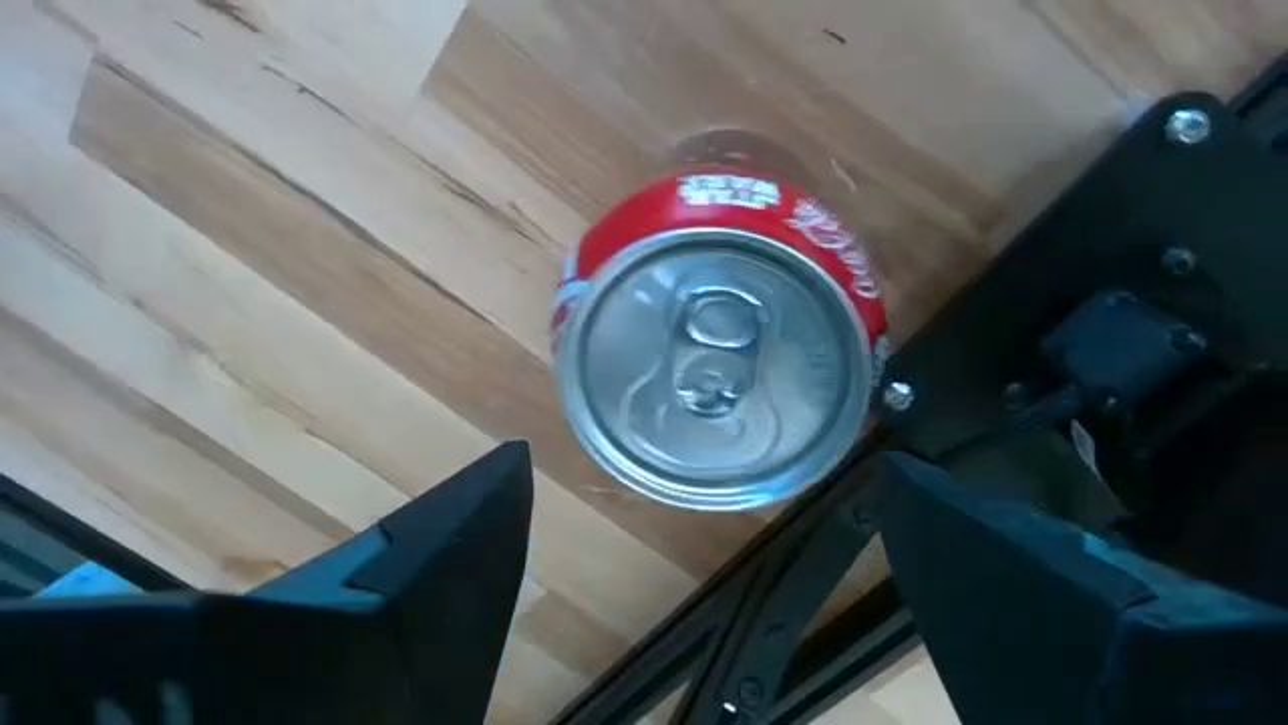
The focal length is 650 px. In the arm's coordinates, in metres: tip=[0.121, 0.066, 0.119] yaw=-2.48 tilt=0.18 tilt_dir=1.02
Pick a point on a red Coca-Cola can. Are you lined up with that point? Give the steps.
Red Coca-Cola can: at (719, 393)
Where the gripper would land: (724, 447)
Gap right in the image ≈ -0.002 m
Gap up in the image ≈ 0.010 m
Image right, in the arm's axes = (cos(yaw), sin(yaw)) = (cos(-2.48), sin(-2.48)) = (-0.789, -0.614)
Image up, in the arm's axes = (-sin(yaw), cos(yaw)) = (0.614, -0.789)
Move = gap right × image right + gap up × image up = -0.002 × (-0.789, -0.614) + 0.010 × (0.614, -0.789) = (0.008, -0.007) m
Goal = tip + move = (0.121, 0.066) + (0.008, -0.007) = (0.129, 0.059) m
Length of the move = √(0.008² + (-0.007)²) = 0.011 m
Lined up (within 0.02 m)? 0.011 < 0.02, so yes
